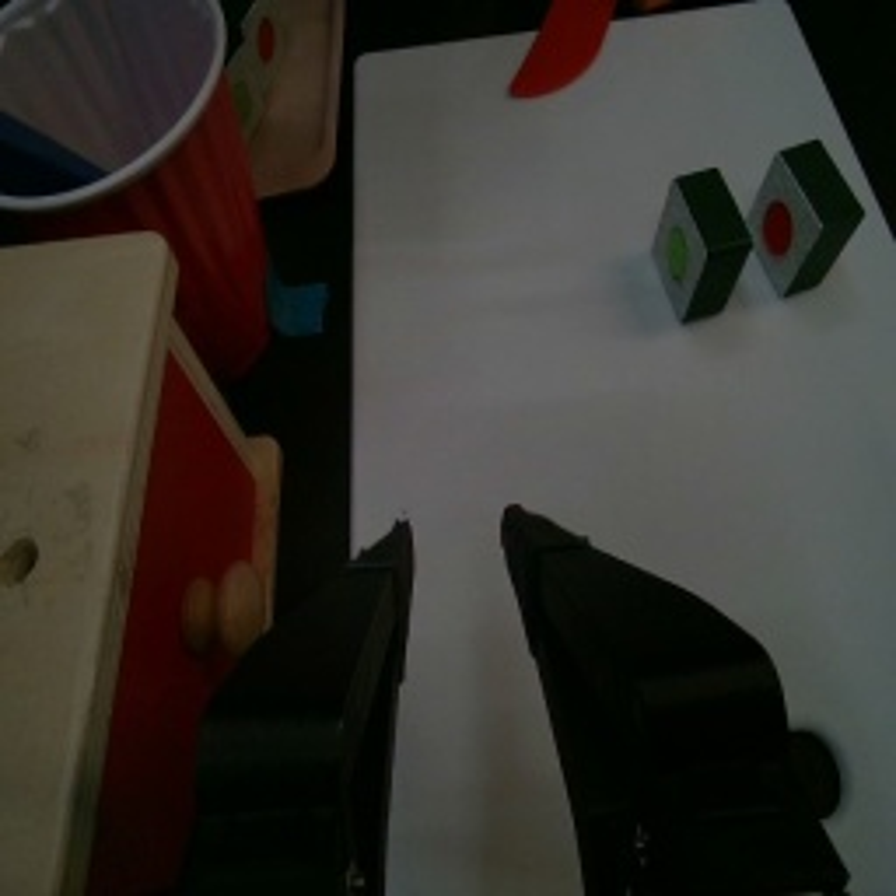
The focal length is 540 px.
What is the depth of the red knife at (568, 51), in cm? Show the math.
Real size ~ 3.3 cm
Edges: (539, 36), (588, 62)
Size in the image = sqrt((588 - 539)**2 + (62 - 36)**2) = 55 px
Distance = focal length * real size / size in the image = 540 * 3.3 / 55 = 32.4 cm
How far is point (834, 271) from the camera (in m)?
0.251
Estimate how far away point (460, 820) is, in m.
0.184
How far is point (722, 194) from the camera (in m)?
0.225
